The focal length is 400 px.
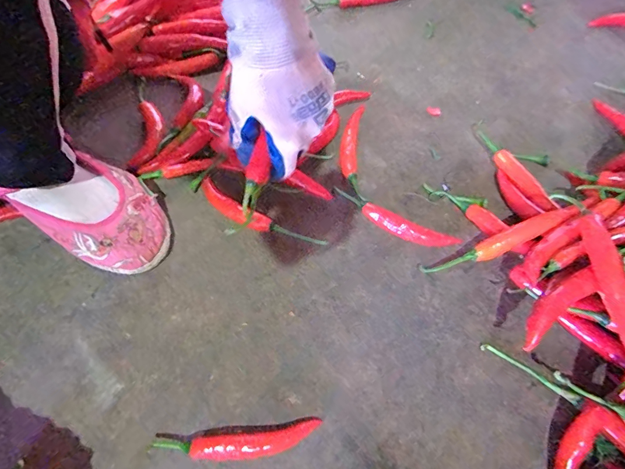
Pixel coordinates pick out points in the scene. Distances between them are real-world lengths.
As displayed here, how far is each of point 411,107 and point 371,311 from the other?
0.890 ft

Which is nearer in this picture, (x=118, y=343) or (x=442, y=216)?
(x=118, y=343)

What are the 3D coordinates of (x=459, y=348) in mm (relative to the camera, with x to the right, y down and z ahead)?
(134, 104, 359)

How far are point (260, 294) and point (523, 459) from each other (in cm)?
26.2

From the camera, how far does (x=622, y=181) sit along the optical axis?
1.252ft

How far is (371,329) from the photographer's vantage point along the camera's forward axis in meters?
0.368

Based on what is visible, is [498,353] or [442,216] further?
[442,216]

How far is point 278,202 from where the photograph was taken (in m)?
0.421

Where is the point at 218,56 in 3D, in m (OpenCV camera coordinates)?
(-0.123, -0.235, 0.529)

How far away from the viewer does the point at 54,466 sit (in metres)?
0.323

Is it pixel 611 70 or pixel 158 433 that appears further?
pixel 611 70

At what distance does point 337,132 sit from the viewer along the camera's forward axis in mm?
463

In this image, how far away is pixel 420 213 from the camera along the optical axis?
42.7 cm

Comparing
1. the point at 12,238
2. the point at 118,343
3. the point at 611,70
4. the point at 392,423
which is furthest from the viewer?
the point at 611,70

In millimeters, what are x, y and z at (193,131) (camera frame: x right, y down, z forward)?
(-137, -119, 466)

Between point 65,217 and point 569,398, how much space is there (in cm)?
47.6

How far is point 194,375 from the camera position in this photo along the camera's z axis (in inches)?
13.93

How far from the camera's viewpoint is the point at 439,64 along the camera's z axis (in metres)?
0.535

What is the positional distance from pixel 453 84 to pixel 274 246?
0.322 metres

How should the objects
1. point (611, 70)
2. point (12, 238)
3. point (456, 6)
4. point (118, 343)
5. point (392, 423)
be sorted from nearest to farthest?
point (392, 423)
point (118, 343)
point (12, 238)
point (611, 70)
point (456, 6)

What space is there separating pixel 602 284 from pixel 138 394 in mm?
391

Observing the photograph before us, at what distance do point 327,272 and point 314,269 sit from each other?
0.014 m

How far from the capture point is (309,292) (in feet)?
1.272
